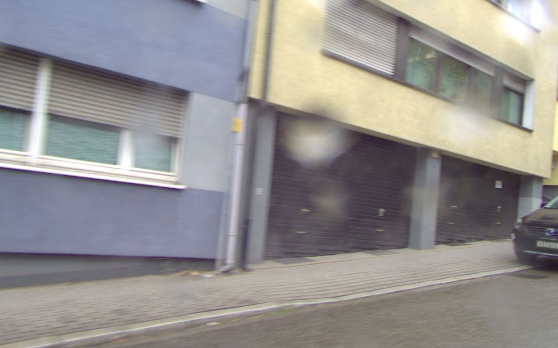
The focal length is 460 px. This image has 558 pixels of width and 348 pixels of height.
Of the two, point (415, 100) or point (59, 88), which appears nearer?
point (59, 88)

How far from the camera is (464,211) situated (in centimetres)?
1267

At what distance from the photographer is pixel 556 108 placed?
622 inches

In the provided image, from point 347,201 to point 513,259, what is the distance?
368cm

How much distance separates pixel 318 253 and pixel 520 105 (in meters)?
8.35

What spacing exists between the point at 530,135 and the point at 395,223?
231 inches

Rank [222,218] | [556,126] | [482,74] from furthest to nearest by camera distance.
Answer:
[556,126] > [482,74] > [222,218]

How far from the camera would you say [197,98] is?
7.10 metres

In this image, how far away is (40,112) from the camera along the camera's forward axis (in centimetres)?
585

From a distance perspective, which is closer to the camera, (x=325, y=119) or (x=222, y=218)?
(x=222, y=218)

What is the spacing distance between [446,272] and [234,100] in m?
4.73

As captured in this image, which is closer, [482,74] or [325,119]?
[325,119]

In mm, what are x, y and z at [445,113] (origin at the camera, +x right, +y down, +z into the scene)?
(3865, -1354, 11262)

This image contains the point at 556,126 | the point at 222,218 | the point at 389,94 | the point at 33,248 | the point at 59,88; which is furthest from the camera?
the point at 556,126

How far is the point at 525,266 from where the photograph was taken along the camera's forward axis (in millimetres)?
9573

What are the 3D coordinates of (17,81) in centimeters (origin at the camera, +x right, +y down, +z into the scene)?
(-334, -113, 565)

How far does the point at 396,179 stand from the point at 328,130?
246 centimetres

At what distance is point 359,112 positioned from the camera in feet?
30.8

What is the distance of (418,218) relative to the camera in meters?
11.1

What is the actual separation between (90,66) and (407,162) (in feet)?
24.9

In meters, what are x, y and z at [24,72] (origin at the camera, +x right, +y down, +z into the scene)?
(-3.30, -1.27, 5.75)

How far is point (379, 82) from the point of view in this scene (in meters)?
9.80

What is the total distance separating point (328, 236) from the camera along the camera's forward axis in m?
9.55
